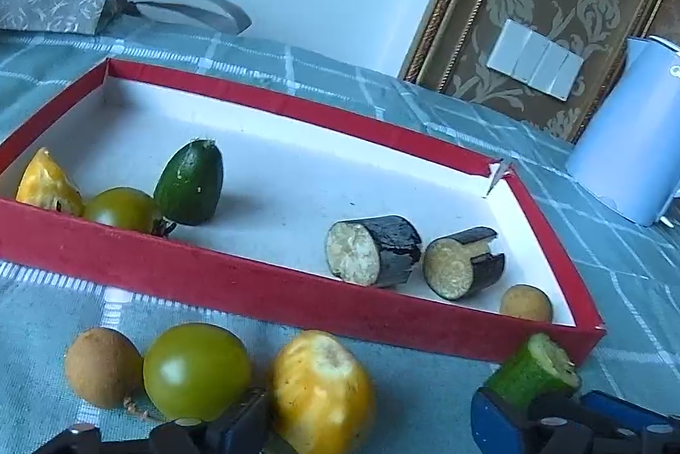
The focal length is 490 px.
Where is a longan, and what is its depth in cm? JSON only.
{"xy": [527, 303], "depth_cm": 24.6}
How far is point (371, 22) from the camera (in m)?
0.701
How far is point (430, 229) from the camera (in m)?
0.315
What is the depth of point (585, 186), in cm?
57.6
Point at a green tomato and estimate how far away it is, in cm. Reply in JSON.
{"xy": [198, 368], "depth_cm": 13.3}
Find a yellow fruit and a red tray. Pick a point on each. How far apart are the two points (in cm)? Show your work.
Yellow fruit: at (322, 398), depth ≈ 13.6 cm
Red tray: at (129, 264), depth ≈ 17.3 cm
Offset in the image plane ≈ 8.9 cm
Depth offset = 17.3 − 13.6 = 3.7 cm
Straight-line distance = √(offset in the image plane² + depth offset²) = √(8.9² + 3.7²) = 9.6 cm
